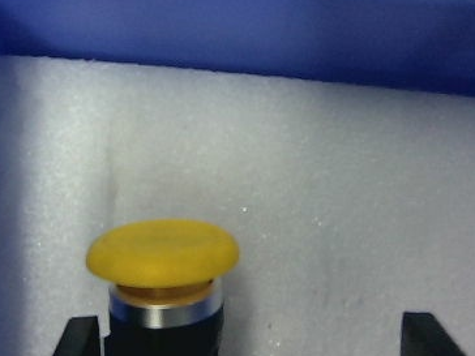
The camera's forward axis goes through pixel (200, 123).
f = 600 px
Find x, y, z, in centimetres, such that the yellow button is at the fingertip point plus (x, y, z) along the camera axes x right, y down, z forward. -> (-2.2, -2.7, -1.6)
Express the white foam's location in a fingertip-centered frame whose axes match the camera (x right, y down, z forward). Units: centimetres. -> (3.8, -3.3, 1.9)
